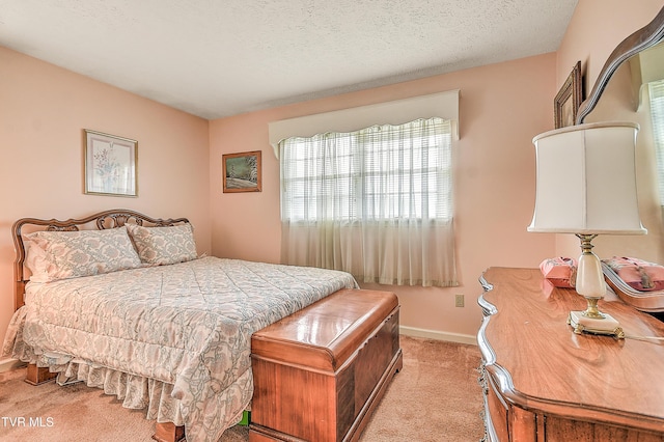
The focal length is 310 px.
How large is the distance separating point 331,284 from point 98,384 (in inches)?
62.6

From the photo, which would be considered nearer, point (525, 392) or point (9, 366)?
point (525, 392)

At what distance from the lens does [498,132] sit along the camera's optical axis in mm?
2805

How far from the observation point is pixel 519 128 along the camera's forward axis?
108 inches

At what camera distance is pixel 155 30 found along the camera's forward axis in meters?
2.27

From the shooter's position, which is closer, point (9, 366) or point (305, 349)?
point (305, 349)

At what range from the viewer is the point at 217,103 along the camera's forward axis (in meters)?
3.69

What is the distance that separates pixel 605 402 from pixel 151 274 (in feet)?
9.26

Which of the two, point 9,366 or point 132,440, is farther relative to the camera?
point 9,366

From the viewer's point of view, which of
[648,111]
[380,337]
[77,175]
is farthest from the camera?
[77,175]

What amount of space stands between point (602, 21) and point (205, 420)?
107 inches

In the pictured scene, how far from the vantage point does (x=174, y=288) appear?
210cm

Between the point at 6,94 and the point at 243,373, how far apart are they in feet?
9.50

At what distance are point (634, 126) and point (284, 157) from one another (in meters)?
3.20

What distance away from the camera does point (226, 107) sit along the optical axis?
12.6 ft

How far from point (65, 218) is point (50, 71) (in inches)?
50.6

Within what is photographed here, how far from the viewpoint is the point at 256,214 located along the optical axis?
158 inches

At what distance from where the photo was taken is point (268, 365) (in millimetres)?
1549

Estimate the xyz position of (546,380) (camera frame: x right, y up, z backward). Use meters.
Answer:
(0.44, -0.33, -0.65)

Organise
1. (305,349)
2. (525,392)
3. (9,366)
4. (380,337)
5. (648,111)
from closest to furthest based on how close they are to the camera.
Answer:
1. (525,392)
2. (648,111)
3. (305,349)
4. (380,337)
5. (9,366)

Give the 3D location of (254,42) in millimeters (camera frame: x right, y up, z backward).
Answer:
(-599, 1388, -2436)

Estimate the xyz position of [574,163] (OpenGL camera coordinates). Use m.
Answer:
(0.65, 0.15, -0.84)

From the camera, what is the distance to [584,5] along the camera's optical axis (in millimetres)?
1909
